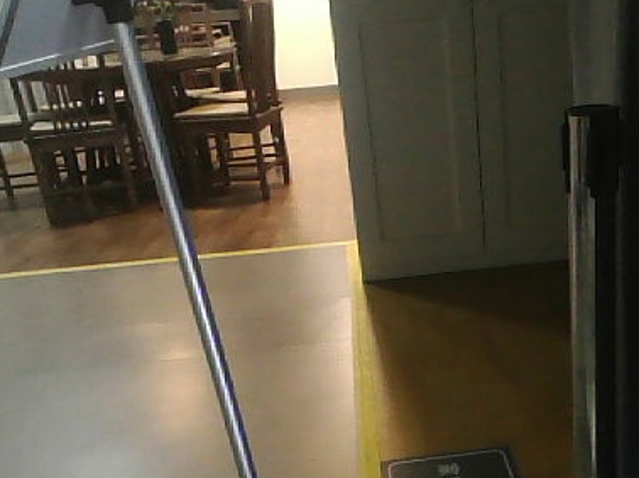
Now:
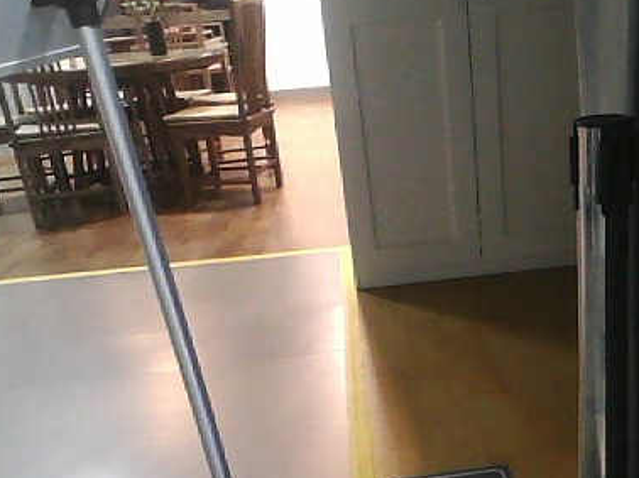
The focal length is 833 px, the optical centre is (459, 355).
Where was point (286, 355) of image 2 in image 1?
[295, 344]
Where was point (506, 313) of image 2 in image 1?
[508, 304]
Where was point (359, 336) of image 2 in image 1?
[365, 326]
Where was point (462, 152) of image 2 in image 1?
[466, 148]
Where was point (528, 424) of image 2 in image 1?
[527, 408]
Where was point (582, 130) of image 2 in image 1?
[573, 119]
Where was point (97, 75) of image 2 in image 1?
[130, 69]
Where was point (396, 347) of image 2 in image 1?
[401, 336]
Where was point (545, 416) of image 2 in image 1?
[544, 400]
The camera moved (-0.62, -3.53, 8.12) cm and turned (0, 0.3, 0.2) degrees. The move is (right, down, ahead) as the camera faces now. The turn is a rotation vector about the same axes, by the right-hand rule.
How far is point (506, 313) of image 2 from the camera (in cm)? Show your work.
Same point in image 1: (508, 304)
Lens distortion: small
With the camera's turn undone = (508, 304) rotated by (0, -0.3, -0.2) degrees = (503, 304)
Disparity in y = 304 − 313 = -9 px, too small to triangulate
Depth by eye ≈ 271.0 cm
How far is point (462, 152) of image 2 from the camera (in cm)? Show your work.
Same point in image 1: (466, 148)
Lens distortion: small
With the camera's turn undone = (466, 148) rotated by (0, -0.3, -0.2) degrees = (461, 148)
Disparity in y = 148 − 152 = -4 px, too small to triangulate
Depth by eye ≈ 290.5 cm
